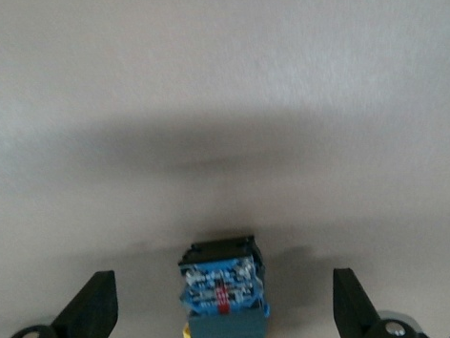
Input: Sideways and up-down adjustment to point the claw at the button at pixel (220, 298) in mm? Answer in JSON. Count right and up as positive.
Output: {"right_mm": -1, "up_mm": -4}
